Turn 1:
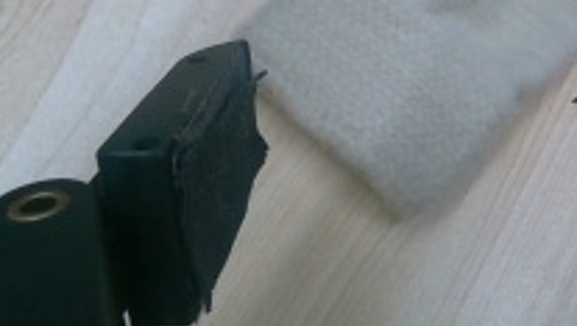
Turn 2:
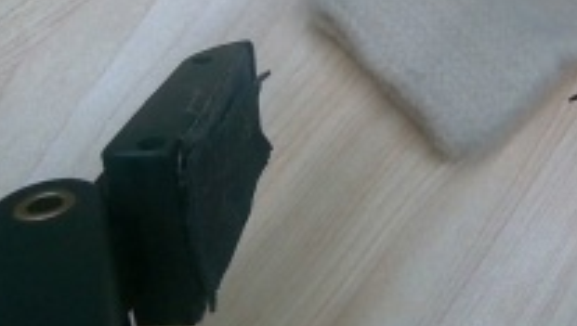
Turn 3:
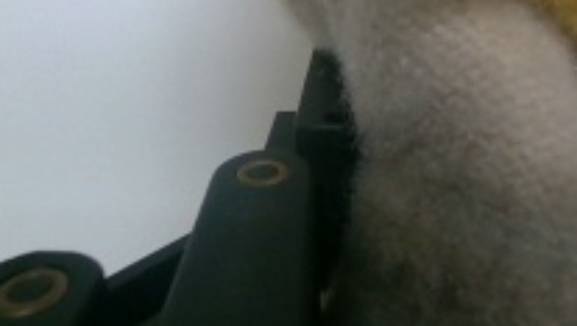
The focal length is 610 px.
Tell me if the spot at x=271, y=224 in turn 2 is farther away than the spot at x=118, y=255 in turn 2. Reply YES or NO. YES
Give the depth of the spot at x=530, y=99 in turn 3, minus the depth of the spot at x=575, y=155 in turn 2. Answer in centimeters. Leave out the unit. -12.9
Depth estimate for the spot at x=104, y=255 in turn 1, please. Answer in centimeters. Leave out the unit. 7.1
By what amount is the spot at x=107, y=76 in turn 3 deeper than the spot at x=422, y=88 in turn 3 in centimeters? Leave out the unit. 7.5
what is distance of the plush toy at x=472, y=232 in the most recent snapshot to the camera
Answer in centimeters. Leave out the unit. 6.7
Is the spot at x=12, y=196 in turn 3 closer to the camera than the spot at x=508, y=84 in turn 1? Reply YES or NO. YES
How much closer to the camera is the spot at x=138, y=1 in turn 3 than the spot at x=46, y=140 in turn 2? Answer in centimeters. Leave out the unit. 4.6
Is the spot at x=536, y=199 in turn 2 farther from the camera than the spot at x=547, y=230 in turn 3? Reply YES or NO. YES
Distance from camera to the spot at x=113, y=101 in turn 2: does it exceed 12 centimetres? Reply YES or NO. YES
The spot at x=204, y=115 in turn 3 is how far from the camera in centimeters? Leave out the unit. 14.6
